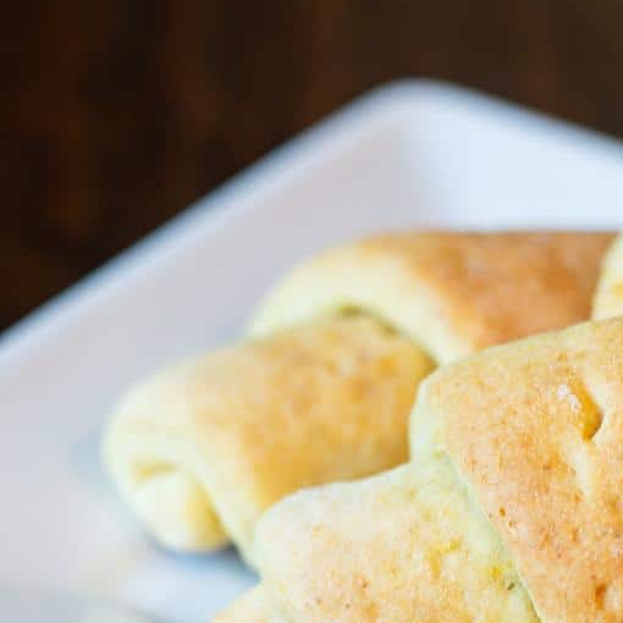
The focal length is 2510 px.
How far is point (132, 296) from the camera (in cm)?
42.4
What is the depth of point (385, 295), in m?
0.376
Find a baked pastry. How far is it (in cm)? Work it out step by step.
Location: (332, 373)
Opposite edges: (126, 496), (596, 232)
Apparent size = √((596 - 126)² + (496 - 232)²) = 539 px
True size ≈ 8.0 cm
Depth = focal length × true size / apparent size = 2510 × 8.0 / 539 = 37.3 cm
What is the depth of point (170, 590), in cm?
37.4
